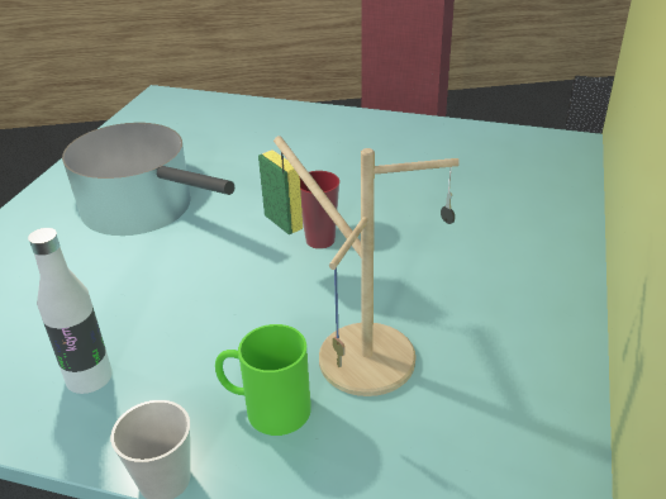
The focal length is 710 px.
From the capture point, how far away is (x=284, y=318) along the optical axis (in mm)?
1039

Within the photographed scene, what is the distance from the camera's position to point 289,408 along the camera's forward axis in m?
0.844

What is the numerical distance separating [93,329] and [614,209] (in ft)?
2.618

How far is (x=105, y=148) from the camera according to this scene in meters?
1.314

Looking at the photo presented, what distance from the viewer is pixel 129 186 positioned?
1.163 metres

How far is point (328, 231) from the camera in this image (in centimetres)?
115.4

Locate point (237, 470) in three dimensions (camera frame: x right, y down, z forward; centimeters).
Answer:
(-11.1, 25.7, 83.0)

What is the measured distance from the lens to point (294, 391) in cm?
83.4

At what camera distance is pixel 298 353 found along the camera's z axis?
0.877 meters

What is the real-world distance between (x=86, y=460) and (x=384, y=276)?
499 millimetres

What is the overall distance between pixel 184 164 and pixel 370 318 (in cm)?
51.5

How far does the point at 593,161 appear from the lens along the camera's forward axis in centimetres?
138.2

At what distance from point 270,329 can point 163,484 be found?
0.211m

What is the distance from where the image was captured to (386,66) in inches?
80.78

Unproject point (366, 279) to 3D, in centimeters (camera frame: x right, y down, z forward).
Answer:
(4.1, 3.7, 87.0)

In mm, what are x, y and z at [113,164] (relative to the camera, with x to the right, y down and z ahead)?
(-410, -160, 1337)
